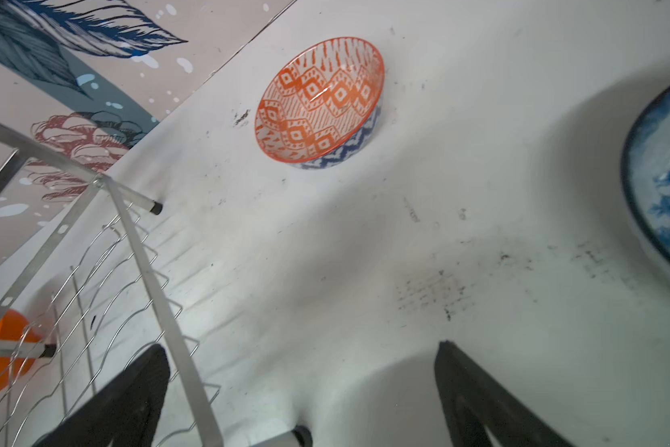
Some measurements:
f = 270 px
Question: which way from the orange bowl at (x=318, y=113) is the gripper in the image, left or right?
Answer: left

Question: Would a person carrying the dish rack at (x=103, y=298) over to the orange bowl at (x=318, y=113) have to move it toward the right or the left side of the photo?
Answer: right

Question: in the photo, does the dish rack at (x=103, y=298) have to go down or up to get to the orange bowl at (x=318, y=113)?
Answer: up

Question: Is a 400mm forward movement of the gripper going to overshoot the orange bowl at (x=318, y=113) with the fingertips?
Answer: yes

